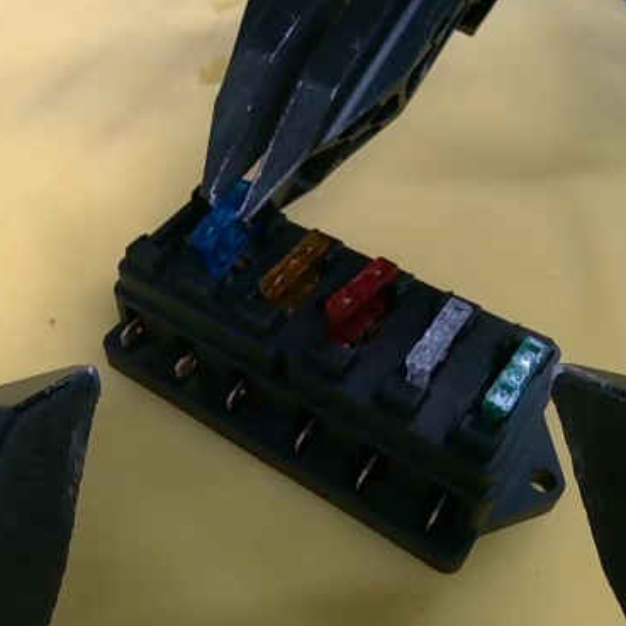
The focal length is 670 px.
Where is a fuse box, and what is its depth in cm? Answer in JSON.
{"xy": [357, 377], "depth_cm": 13.1}
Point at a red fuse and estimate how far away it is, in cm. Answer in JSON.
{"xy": [357, 306], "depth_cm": 13.4}
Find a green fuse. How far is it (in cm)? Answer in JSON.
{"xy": [530, 353], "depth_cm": 12.4}
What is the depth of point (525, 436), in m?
0.124
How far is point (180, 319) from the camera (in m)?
0.144
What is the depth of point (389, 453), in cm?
12.9
